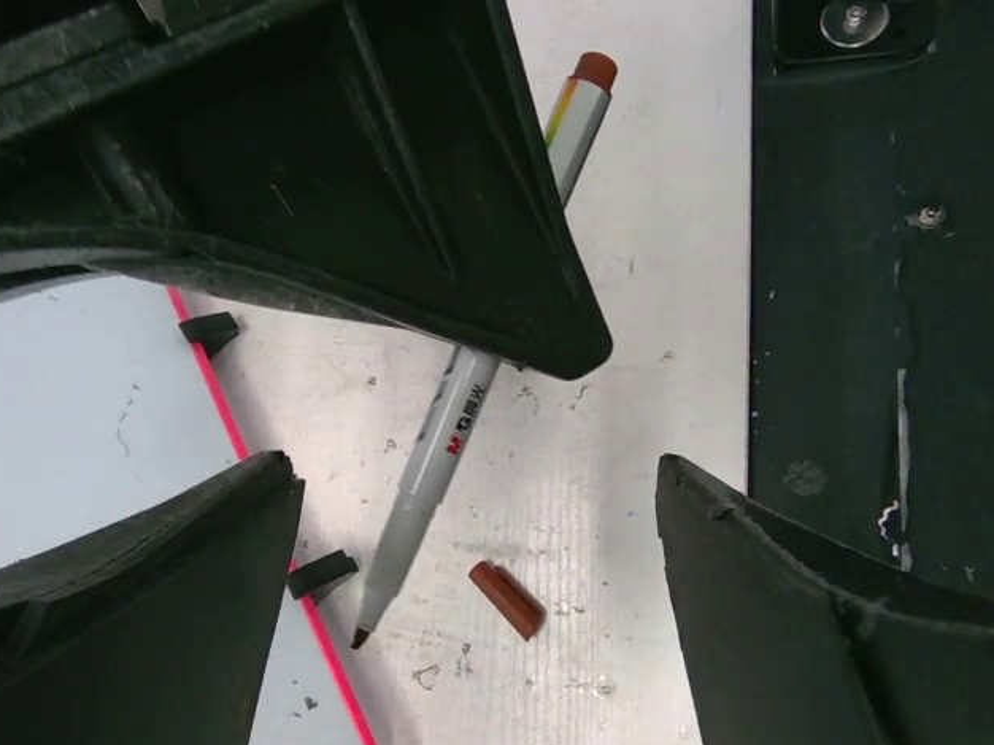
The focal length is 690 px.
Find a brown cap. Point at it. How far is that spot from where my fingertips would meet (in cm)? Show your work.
Where the fingertips would meet: pixel (471, 468), depth ≈ 14.9 cm
Brown cap: pixel (505, 599), depth ≈ 32.5 cm
Ahead = object depth - fingertip depth = 32.5 - 14.9 = 17.6 cm
Right of the fingertips ≈ 1.0 cm
Down from the fingertips ≈ 8.2 cm
Distance = √(ahead² + right² + down²) = √(17.6² + 1.0² + 8.2²) = 19.4 cm
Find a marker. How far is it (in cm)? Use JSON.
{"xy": [461, 421], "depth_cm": 14.6}
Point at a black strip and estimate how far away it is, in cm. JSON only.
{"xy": [921, 318], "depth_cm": 30.2}
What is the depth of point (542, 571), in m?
0.331
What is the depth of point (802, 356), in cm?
31.5
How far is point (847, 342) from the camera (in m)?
0.310
